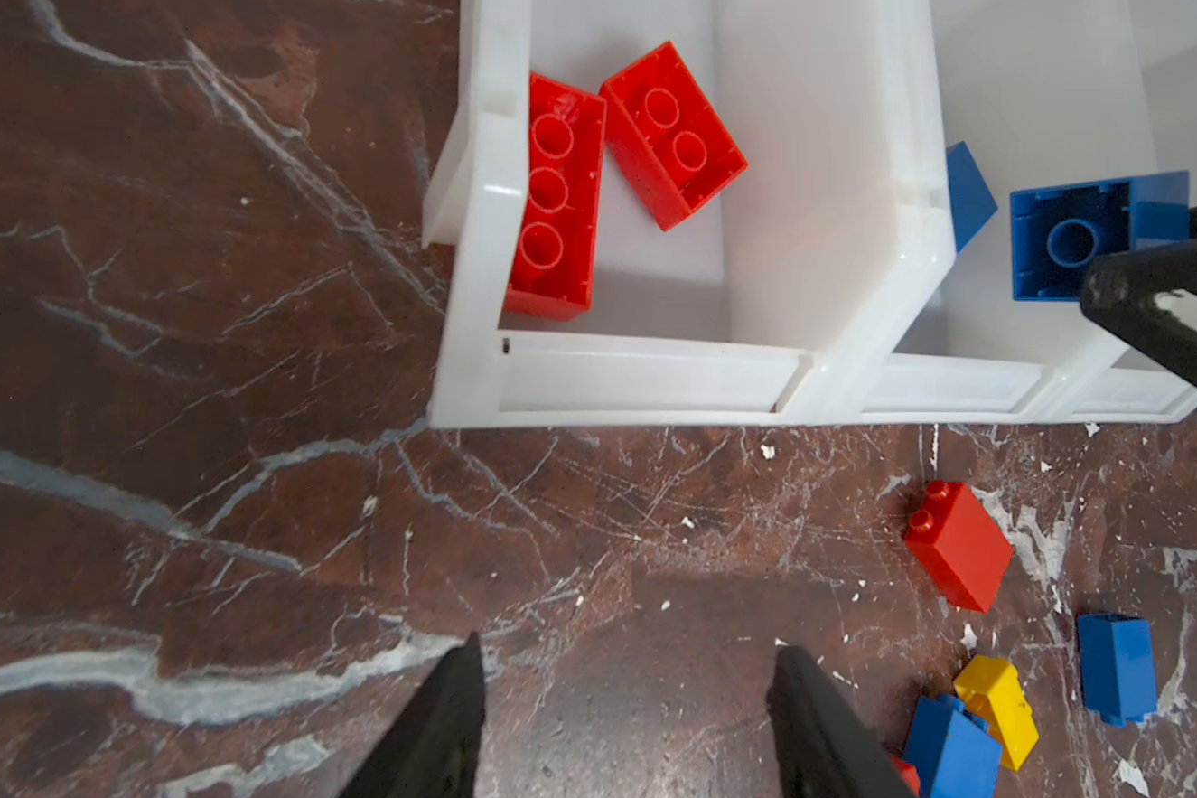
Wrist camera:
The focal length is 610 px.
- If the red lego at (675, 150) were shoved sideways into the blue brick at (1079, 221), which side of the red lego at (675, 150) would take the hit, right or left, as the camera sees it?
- right
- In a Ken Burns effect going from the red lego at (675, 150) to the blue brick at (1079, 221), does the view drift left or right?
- right
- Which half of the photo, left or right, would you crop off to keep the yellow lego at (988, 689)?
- left
